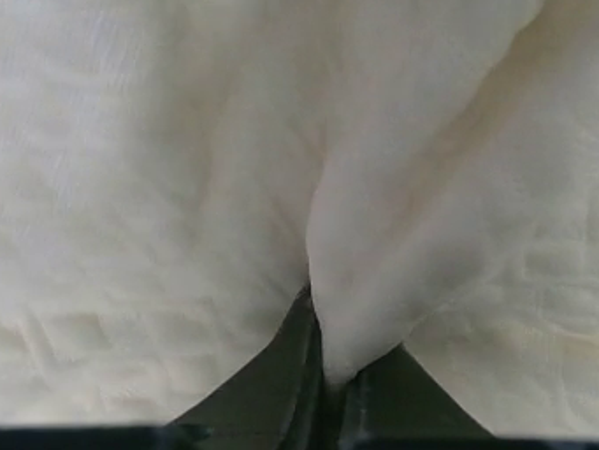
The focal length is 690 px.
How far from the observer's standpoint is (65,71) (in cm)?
13.7

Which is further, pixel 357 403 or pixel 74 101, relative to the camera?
pixel 74 101

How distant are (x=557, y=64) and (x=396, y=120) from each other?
3.2 centimetres

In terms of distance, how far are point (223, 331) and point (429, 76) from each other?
7.1 centimetres

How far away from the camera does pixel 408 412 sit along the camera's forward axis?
81 millimetres

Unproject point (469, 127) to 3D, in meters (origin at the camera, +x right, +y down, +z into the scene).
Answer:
(0.033, -0.019, 0.131)

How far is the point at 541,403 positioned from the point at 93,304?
10.1 cm

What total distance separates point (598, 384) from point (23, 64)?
136 mm

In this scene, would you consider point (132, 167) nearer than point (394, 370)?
No

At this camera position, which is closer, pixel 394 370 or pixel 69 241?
pixel 394 370

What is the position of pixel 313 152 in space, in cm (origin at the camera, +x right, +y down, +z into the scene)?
(0.3, -1.5, 14.0)

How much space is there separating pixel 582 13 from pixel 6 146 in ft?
0.374

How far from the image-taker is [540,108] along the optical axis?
0.125 metres

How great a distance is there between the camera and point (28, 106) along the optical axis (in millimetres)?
140

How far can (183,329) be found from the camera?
15.6 centimetres

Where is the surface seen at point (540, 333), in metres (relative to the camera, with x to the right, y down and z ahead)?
(0.053, 0.024, 0.147)

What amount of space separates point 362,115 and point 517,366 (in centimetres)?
6.5

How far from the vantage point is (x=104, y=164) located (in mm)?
145

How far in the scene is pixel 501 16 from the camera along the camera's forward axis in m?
0.121

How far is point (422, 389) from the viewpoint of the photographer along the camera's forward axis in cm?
8.9

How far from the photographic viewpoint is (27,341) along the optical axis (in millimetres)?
158
